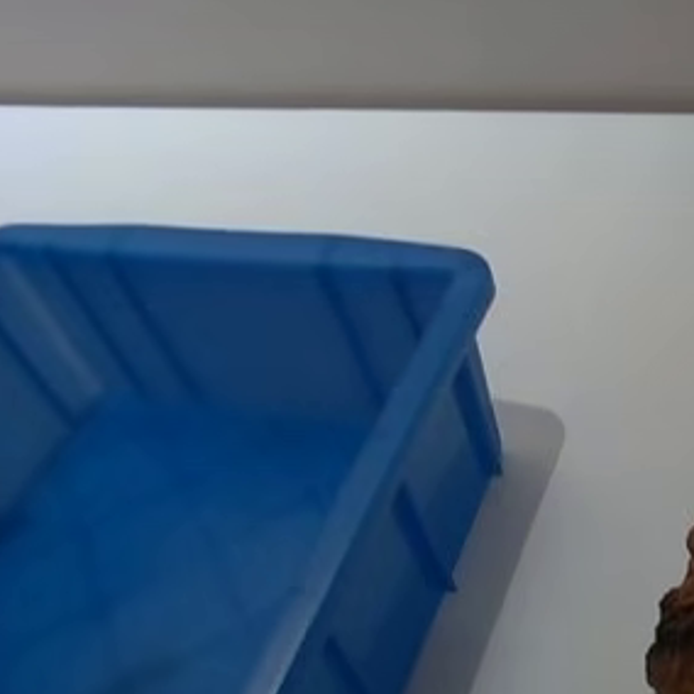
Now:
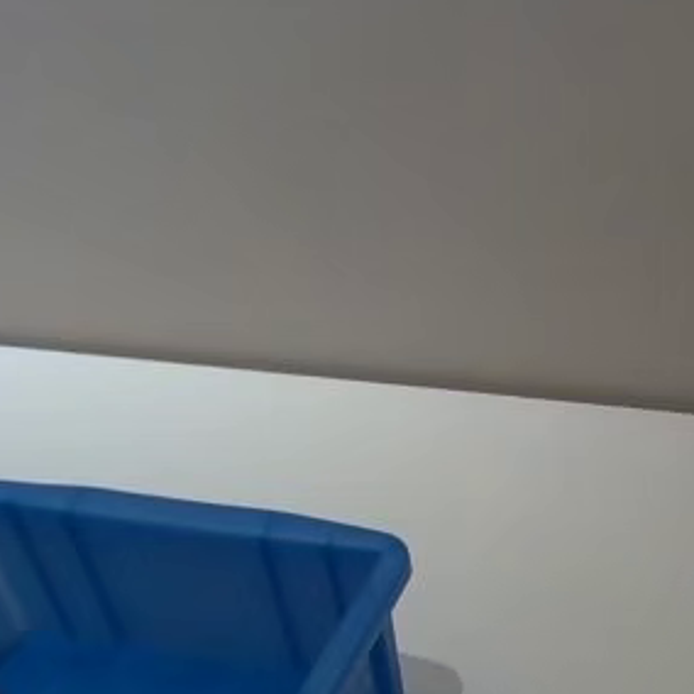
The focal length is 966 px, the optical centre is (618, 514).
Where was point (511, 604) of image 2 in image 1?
[616, 342]
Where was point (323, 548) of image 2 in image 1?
[392, 272]
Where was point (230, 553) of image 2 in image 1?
[291, 288]
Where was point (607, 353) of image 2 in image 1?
out of view
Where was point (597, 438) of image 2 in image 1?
out of view
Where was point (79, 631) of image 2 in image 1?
[153, 393]
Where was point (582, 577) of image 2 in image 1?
out of view
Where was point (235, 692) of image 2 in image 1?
[320, 449]
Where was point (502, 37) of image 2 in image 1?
out of view
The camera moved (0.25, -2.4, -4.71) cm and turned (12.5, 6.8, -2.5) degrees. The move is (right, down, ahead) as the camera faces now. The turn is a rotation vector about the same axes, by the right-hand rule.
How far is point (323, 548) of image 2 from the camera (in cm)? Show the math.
In image 1: (392, 272)
Lens distortion: small
Without the rotation = (392, 272) rotated by (-12.5, -6.8, 2.5) degrees = (282, 471)
Disparity in y = 471 - 548 = -77 px
Pixels from centre = 471 - 514 = -43 px
Depth = (focal length * move down - pixels from centre * move ahead) / disparity = (966 * (-2.4) - (-43) * (-4.71)) / (-77) = (-2318.4 - 202.53) / (-77) = -2520.93 / (-77) = 32.7 cm
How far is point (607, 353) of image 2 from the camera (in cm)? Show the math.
In image 1: out of view, so can't triangulate
Estimated depth: about 51.1 cm
